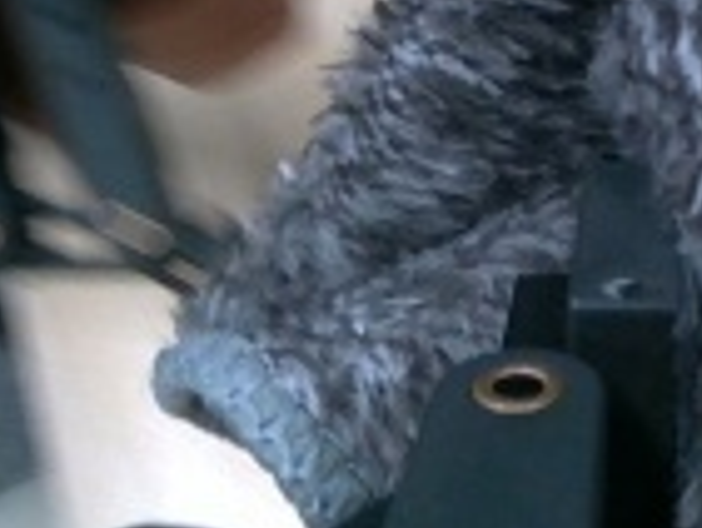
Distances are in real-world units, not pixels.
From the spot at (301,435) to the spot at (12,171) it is 0.087 m.
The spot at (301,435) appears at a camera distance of 0.096 m.
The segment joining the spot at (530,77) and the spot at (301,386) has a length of 0.032 m.
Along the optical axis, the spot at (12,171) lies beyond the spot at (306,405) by 0.072 m.
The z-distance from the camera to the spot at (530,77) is 0.093 m.
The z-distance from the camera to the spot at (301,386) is 0.096 m.
